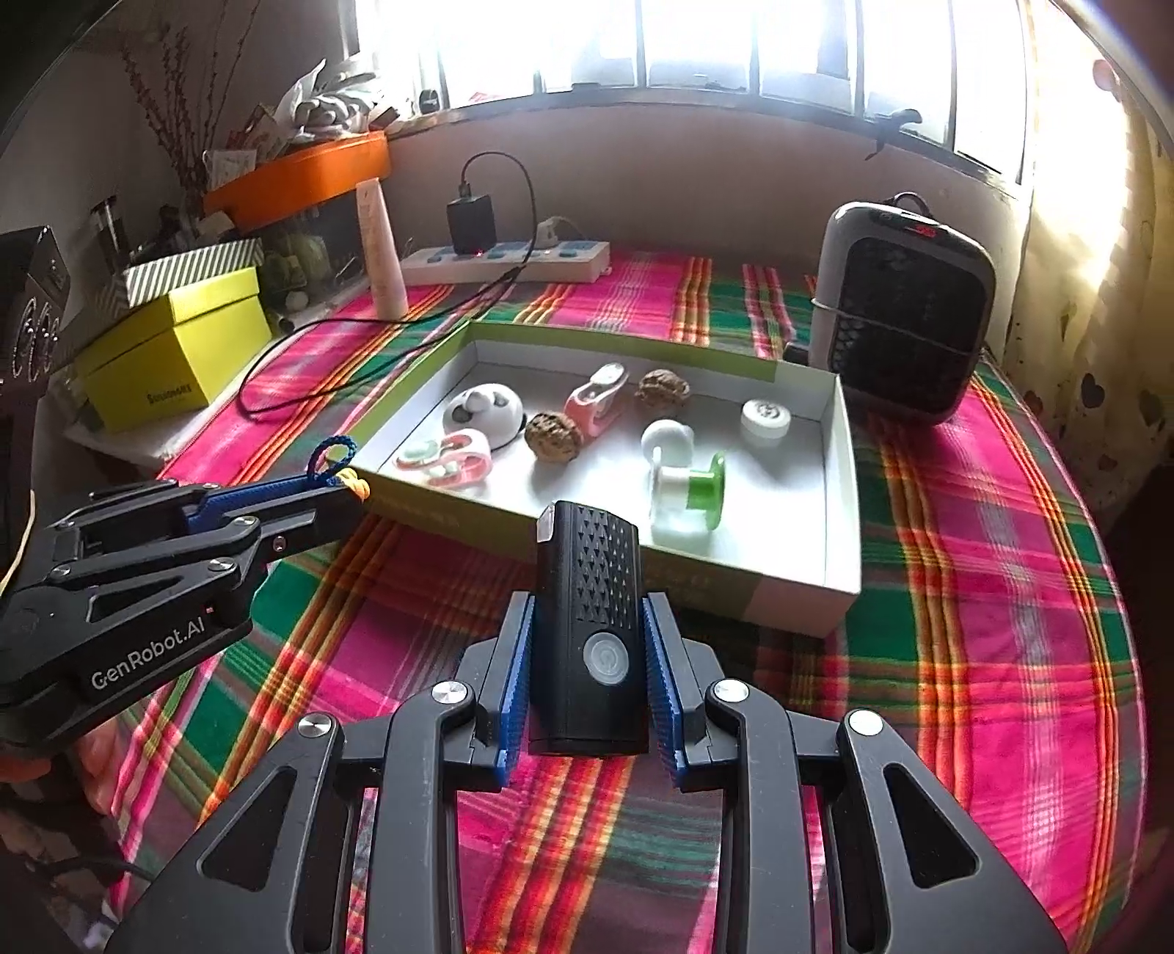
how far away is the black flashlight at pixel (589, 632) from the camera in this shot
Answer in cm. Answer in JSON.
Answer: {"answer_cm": 10.1}
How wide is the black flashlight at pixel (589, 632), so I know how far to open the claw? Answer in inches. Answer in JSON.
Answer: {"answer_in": 1.1}
